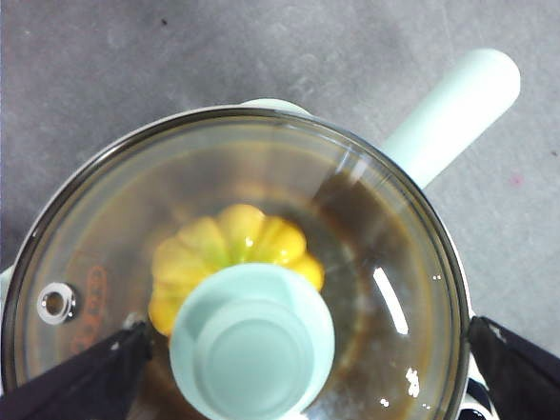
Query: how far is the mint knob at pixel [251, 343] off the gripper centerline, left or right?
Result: left by 1.6cm
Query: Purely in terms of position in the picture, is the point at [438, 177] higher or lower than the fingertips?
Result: higher
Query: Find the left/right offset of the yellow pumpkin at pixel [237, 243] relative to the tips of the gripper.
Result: left by 2.7cm
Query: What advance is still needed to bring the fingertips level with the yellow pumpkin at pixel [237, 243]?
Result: 3.4cm
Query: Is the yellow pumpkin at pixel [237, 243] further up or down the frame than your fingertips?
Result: up
